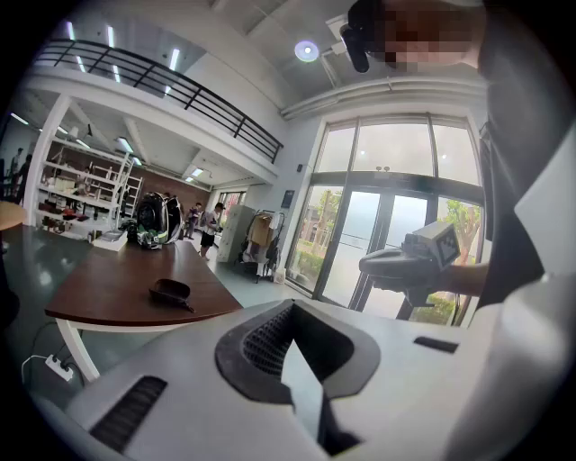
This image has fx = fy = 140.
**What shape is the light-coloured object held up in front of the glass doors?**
Boxy, like a small block

**Tell me the distance from the viewpoint to the spot seen at x=171, y=293.**
That's 47 centimetres.

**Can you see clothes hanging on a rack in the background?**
Yes, there are clothes hanging on a rack near the wall.

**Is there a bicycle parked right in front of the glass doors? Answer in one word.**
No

